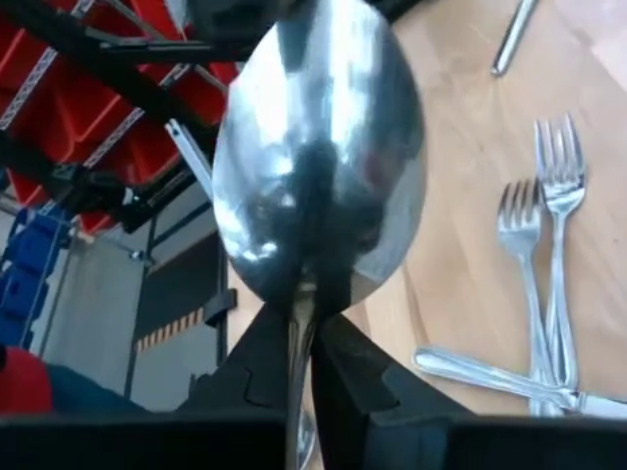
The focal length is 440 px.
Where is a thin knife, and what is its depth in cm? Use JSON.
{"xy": [517, 26], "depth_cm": 39.3}
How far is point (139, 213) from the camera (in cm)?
81.5
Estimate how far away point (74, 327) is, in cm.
307.1
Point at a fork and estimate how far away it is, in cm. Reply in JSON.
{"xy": [520, 204], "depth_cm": 32.3}
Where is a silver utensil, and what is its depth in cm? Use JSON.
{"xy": [320, 174], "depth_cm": 7.4}
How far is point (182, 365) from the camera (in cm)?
198.2
